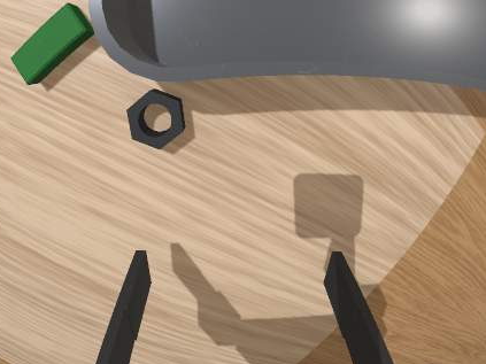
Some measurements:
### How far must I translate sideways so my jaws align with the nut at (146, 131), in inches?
1.8 inches to the left to line up with the nut at (146, 131).

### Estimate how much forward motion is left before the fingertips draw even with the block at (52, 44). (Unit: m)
Roughly 0.022 meters ahead of the tips.

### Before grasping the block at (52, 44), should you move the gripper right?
no

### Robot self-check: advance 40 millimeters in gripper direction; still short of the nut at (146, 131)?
no

